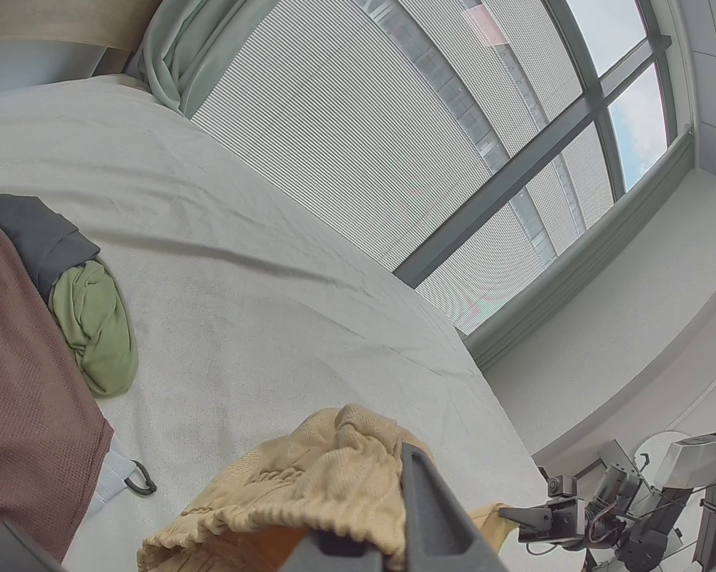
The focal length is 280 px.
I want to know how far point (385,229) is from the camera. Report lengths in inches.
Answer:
56.5 inches.
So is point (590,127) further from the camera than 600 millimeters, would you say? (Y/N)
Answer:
Y.
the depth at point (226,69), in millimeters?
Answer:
820 millimeters.
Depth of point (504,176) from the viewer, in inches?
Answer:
52.8 inches.
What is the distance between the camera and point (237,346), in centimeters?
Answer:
37.4 centimeters.
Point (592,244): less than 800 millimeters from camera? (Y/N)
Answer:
N.
